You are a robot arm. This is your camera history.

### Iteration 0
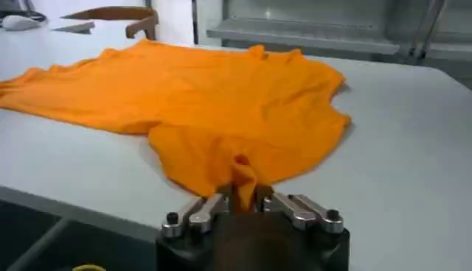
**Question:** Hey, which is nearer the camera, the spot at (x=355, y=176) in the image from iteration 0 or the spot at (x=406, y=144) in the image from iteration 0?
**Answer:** the spot at (x=355, y=176) in the image from iteration 0

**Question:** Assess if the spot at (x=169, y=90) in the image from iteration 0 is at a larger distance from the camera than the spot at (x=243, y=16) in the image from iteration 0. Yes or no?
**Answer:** no


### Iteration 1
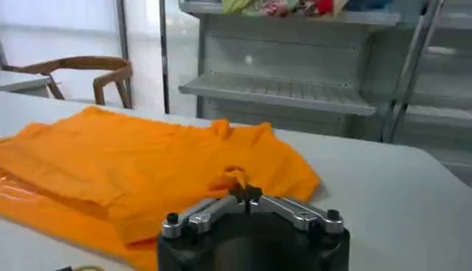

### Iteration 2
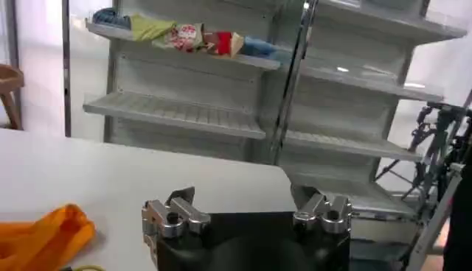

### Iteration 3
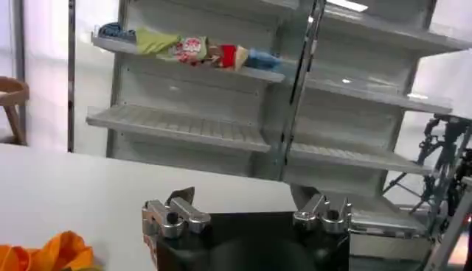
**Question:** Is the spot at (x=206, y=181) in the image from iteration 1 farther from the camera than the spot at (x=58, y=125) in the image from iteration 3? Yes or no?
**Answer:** no

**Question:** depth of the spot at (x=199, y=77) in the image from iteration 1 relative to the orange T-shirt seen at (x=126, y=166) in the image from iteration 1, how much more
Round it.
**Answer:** approx. 100 centimetres

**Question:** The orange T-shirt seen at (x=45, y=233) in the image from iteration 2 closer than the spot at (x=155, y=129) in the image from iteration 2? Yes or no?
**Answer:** yes

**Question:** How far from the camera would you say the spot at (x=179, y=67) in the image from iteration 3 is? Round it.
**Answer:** approx. 147 centimetres

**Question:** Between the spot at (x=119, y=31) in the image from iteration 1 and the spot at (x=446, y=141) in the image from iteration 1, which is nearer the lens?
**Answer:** the spot at (x=446, y=141) in the image from iteration 1

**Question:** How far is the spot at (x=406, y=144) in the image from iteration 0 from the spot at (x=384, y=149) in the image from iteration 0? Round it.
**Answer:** approx. 3 centimetres

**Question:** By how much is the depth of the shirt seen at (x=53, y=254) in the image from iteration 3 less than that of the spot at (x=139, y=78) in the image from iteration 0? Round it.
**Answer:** 13 centimetres

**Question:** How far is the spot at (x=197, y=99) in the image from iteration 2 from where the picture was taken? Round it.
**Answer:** approx. 156 centimetres

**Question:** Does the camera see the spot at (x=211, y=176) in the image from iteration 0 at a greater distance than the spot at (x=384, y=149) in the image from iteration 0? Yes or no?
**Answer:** no

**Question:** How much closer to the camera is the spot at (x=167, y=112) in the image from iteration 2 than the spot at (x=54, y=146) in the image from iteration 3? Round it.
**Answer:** 51 centimetres

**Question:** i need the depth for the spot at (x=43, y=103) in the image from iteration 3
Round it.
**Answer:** approx. 170 centimetres

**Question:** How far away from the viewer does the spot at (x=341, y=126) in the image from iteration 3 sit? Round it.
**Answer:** approx. 161 centimetres

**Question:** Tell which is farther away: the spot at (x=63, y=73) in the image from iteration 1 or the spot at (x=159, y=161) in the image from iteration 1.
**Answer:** the spot at (x=63, y=73) in the image from iteration 1

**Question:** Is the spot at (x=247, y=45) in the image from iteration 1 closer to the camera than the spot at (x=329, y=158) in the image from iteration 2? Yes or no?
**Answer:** yes

